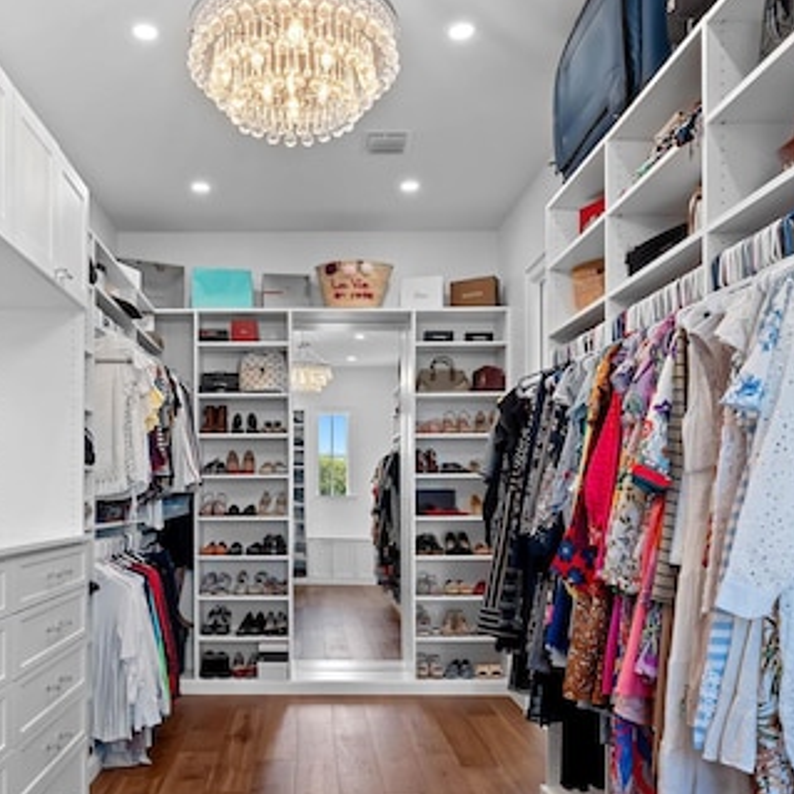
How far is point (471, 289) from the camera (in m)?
4.44
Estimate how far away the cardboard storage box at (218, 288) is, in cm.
455.1
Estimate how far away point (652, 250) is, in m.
2.12
